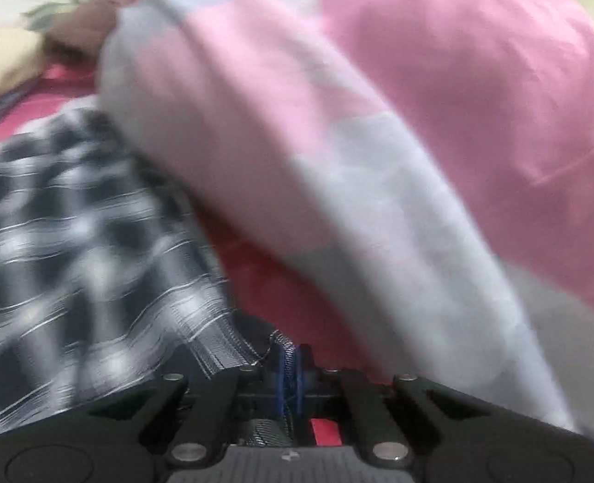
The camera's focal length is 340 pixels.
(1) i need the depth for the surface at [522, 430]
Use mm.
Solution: 52 millimeters
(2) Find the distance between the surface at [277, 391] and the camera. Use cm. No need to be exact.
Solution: 9 centimeters
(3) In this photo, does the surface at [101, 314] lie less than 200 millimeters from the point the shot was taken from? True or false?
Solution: true
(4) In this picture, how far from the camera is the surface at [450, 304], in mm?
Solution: 117 millimeters
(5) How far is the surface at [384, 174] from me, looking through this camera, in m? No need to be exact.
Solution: 0.13 meters
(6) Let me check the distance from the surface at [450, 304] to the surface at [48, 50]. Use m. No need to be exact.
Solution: 0.53 meters
